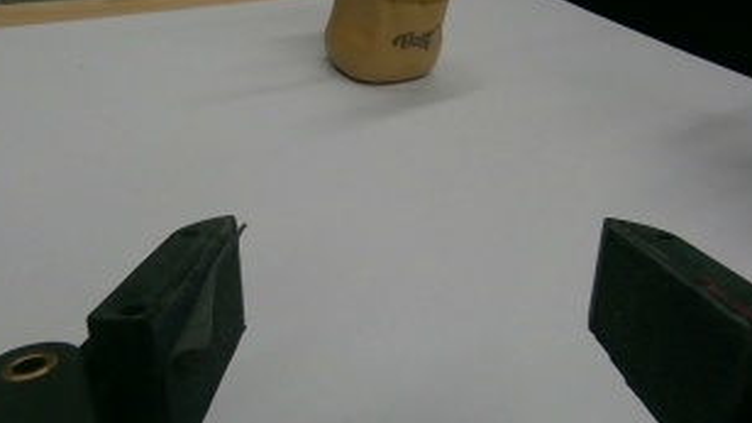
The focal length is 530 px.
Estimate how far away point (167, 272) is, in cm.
7.8
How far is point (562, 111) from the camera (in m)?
0.394
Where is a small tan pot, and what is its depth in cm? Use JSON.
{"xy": [382, 37], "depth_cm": 35.5}
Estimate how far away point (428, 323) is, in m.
0.221
